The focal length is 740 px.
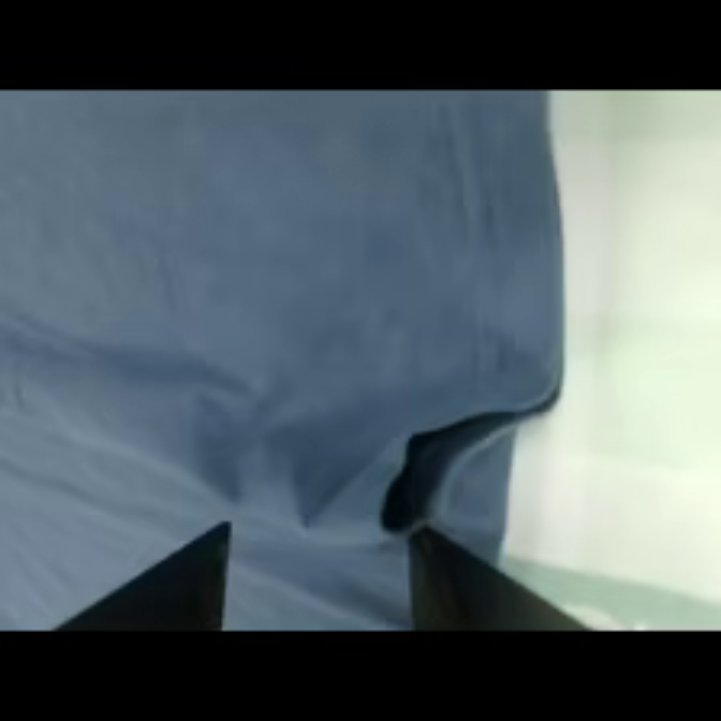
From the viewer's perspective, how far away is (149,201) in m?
0.240

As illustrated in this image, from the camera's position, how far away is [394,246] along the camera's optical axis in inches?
8.11

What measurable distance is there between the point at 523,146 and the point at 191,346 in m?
0.130

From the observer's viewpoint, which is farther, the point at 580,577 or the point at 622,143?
the point at 580,577

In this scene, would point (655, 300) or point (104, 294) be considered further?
point (104, 294)

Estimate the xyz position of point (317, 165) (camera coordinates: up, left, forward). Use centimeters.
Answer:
(6.6, -0.1, 20.6)

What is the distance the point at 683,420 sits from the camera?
0.614 feet

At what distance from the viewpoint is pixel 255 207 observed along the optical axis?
0.727 ft

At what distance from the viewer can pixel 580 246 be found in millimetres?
178

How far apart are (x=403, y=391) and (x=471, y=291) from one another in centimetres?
3.8

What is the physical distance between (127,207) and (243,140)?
5.4 cm

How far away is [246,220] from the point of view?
0.740 feet

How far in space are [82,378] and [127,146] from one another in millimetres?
97

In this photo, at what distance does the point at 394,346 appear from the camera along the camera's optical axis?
0.220 meters

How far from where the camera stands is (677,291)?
0.171 meters

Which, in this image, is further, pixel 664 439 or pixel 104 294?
pixel 104 294

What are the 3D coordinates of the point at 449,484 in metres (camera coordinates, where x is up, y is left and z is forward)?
(-0.025, -0.041, 0.224)

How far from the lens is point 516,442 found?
0.703 feet

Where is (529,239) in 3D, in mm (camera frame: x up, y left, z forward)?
(40, -54, 186)

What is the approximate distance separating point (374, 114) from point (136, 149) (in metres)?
0.083

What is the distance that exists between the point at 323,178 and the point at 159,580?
0.389 ft
